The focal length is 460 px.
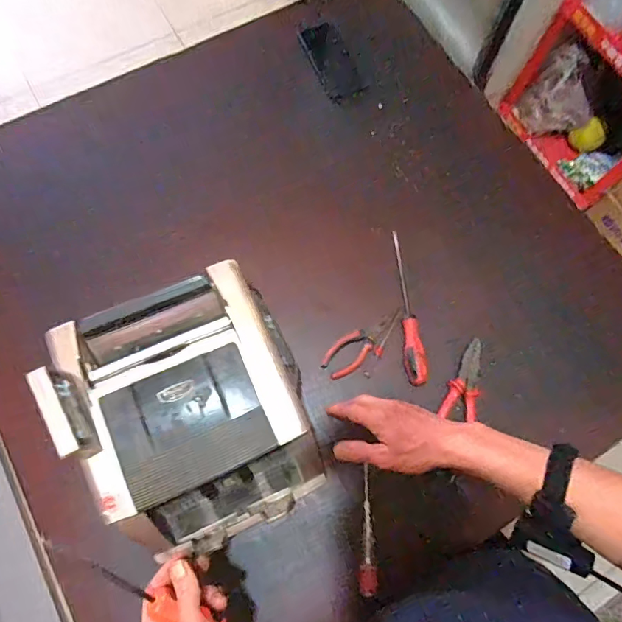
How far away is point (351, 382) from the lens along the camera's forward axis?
0.678m

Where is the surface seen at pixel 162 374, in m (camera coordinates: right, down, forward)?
(-0.164, 0.070, 0.508)

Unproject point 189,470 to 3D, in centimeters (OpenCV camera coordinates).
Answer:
(-13.1, 17.1, 49.3)

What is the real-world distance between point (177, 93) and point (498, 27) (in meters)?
0.927

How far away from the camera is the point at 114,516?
1.575 ft

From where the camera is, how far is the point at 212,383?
1.691 ft

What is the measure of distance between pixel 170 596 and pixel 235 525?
0.458ft

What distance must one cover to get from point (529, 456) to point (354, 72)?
2.554 ft

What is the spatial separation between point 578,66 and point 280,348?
1287 mm

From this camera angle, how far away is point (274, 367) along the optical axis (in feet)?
1.755

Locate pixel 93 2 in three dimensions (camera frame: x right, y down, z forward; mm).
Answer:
(-876, -1241, 1847)

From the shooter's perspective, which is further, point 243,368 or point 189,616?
point 243,368

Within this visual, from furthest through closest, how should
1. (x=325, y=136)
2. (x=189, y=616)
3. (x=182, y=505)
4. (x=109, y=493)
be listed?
(x=325, y=136) > (x=182, y=505) > (x=109, y=493) > (x=189, y=616)

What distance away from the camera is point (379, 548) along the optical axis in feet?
1.986

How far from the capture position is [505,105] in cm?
149.1

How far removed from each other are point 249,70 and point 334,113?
190mm

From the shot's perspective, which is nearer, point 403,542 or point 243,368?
point 243,368

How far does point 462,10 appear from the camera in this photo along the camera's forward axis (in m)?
1.339

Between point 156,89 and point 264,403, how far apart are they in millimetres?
704

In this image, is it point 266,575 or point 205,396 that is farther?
point 266,575

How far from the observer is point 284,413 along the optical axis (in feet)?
1.711

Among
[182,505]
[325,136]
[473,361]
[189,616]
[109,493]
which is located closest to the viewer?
[189,616]

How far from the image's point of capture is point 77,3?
1853 millimetres
